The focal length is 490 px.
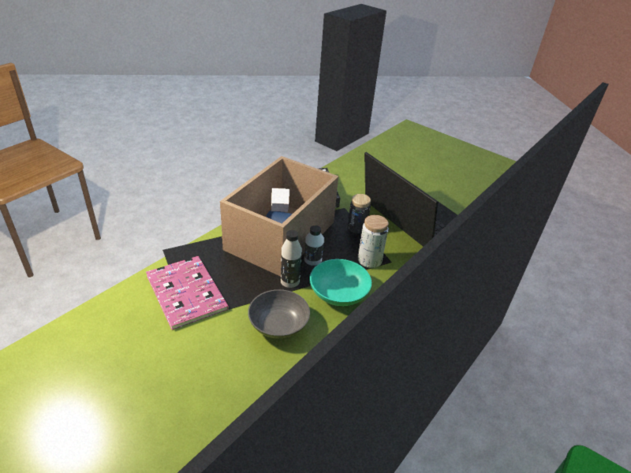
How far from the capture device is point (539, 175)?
4.538 feet

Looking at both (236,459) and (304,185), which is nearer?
(236,459)

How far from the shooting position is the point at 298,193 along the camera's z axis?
1.551 meters

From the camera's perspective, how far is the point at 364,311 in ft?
2.505

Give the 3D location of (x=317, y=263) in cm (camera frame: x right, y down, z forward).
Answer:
(0.6, 7.7, 139.1)

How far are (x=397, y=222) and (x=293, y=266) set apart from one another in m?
0.439

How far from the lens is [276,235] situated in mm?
1268

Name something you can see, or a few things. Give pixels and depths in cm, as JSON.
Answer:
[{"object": "bowl", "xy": [340, 282], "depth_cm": 133.7}, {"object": "cube", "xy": [280, 199], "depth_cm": 141.3}, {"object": "bottle", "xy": [314, 246], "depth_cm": 134.7}, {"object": "book", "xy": [186, 292], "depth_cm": 125.9}]

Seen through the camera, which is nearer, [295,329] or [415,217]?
[295,329]

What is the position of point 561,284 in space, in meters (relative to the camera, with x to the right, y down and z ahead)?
(1.308, 0.258, 2.628)

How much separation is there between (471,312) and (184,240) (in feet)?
5.584

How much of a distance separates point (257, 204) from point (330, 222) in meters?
0.235

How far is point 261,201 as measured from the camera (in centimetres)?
148.9

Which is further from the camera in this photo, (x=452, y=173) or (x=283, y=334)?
(x=452, y=173)

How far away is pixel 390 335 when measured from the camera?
919mm

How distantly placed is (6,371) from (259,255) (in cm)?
63.2

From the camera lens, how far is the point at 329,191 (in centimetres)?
142.6

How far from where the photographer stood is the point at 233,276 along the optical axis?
1.335 meters
